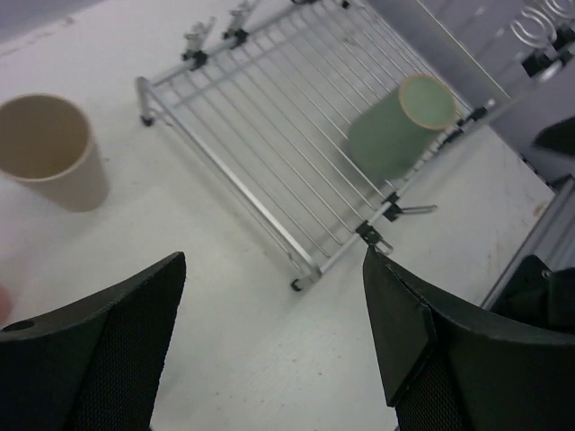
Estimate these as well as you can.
Question: To drag the sage green cup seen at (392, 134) away from the centre of the photo, which way should it be pulled, left or right?
Answer: Right

Question: Would the sage green cup mostly fit inside a crop of the image's right half?
Answer: Yes

